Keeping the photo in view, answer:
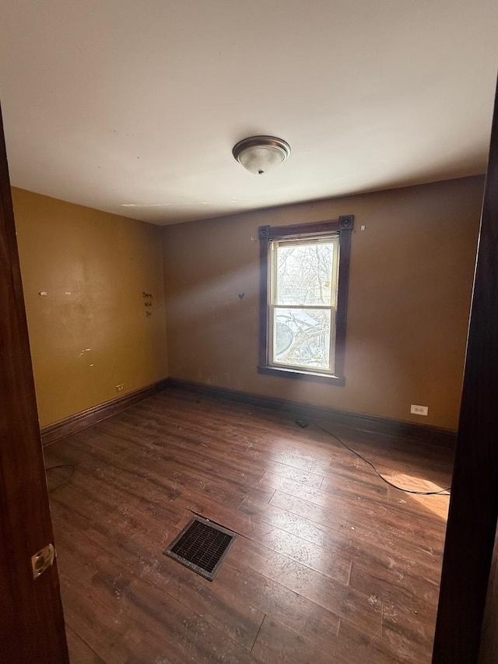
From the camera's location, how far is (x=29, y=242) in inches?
97.3

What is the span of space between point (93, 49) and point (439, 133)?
6.01ft

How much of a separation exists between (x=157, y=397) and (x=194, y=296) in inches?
59.5

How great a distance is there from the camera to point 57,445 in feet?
8.68

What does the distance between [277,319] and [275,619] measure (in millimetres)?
2539

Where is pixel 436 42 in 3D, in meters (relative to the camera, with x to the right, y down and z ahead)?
(0.71, -1.10, 1.02)

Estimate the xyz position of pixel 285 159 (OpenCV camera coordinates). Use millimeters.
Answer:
(262, -1222, 1901)

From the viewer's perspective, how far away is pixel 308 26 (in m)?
0.96

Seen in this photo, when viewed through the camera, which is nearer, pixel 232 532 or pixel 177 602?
pixel 177 602

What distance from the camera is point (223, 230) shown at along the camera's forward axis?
345 cm

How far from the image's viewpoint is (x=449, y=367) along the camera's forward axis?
2.49 m

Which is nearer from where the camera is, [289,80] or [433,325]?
[289,80]

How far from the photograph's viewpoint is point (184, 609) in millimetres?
1271

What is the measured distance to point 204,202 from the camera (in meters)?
2.85

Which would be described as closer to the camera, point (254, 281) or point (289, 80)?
point (289, 80)

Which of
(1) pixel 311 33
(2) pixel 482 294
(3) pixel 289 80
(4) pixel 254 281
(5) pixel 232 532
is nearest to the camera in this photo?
(2) pixel 482 294

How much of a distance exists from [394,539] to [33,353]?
3298 millimetres

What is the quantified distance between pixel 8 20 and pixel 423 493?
327 cm

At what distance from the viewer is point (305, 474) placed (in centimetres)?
219

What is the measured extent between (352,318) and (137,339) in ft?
9.01

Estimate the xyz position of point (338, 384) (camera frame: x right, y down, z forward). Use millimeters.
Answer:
(986, 580, 2947)

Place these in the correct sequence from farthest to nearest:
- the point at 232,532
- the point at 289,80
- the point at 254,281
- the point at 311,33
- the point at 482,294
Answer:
the point at 254,281, the point at 232,532, the point at 289,80, the point at 311,33, the point at 482,294

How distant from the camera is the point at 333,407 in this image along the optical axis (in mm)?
2998
